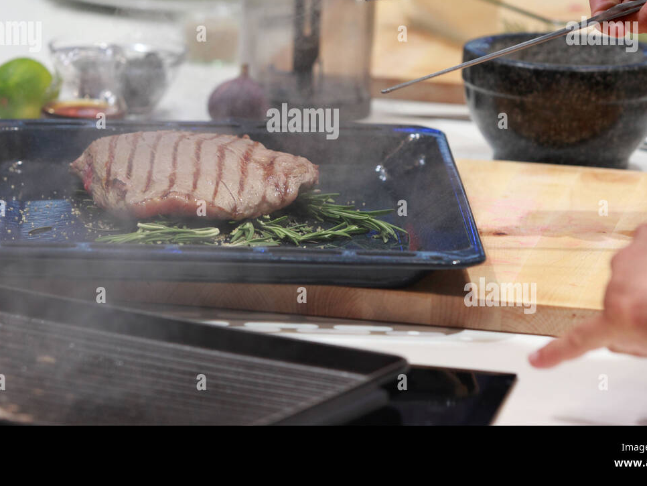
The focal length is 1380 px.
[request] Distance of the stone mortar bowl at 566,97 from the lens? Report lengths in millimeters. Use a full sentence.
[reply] The stone mortar bowl at 566,97 lies at roughly 1043 millimeters from the camera.
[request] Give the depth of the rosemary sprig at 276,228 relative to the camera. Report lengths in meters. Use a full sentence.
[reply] The rosemary sprig at 276,228 appears at a camera distance of 0.899 meters.
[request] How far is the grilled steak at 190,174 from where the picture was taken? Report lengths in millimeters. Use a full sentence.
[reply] From where the picture was taken, the grilled steak at 190,174 is about 915 millimeters away.
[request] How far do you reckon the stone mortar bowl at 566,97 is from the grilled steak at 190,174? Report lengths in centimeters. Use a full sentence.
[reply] Measured point to point, the stone mortar bowl at 566,97 and the grilled steak at 190,174 are 30.7 centimeters apart.
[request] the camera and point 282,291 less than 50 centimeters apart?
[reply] No.
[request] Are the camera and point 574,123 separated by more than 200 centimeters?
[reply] No.
